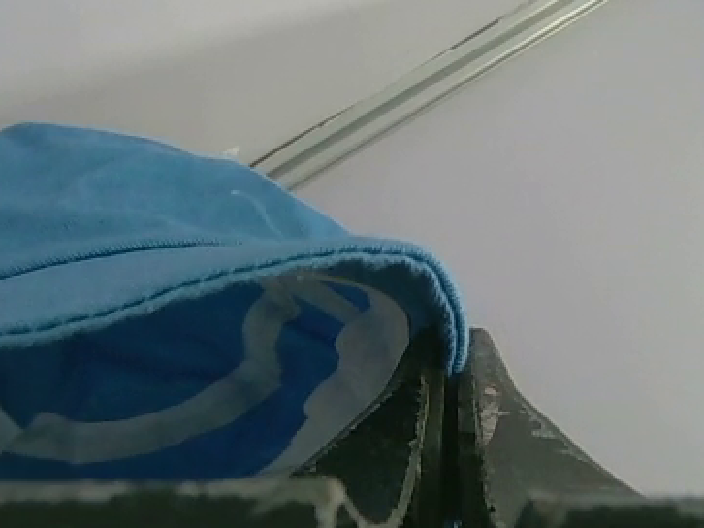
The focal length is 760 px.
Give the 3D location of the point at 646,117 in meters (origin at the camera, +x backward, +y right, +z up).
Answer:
(-0.680, 0.277, 0.138)

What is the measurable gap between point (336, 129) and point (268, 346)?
49.3 centimetres

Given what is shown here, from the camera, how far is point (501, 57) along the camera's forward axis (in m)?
0.684

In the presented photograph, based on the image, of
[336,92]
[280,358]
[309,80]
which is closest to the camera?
[280,358]

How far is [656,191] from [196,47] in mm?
442

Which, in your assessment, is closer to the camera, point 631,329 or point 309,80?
point 309,80

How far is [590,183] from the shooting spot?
677mm

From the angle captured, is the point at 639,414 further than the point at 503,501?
Yes

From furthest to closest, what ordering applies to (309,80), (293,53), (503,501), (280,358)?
1. (309,80)
2. (293,53)
3. (280,358)
4. (503,501)

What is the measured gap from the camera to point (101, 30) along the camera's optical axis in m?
0.368

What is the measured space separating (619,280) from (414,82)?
0.849 ft

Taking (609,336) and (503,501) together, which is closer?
(503,501)

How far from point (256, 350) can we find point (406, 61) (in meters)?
0.482

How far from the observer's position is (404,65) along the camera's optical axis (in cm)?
65.0

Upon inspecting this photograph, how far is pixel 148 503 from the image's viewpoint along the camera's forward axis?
0.118 feet

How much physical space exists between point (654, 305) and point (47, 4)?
53.7 centimetres

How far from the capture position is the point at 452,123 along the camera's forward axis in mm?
694

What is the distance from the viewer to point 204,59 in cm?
44.7

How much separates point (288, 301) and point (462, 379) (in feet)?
0.276

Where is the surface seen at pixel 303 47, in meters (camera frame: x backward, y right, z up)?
(-0.507, -0.031, 0.143)

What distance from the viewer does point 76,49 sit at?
1.212 ft

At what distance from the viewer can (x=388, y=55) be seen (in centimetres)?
60.4

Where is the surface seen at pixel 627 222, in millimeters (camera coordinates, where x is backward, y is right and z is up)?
(-670, 253, 38)
